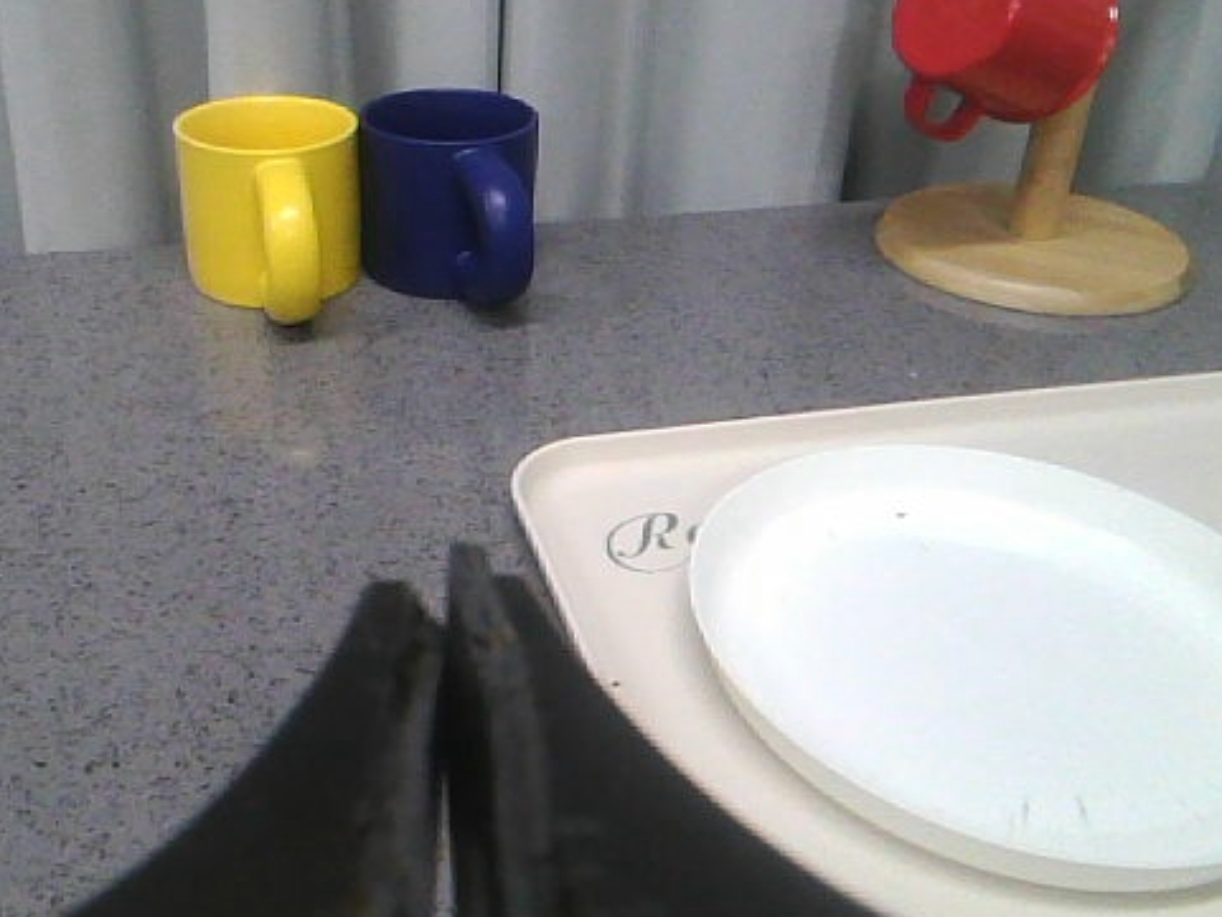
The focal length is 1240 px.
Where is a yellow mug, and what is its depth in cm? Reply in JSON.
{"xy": [265, 161], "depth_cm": 56.3}
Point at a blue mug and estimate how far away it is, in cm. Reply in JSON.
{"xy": [445, 153], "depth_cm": 57.2}
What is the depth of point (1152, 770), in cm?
34.3
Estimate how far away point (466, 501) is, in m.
0.461
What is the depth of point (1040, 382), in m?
0.538
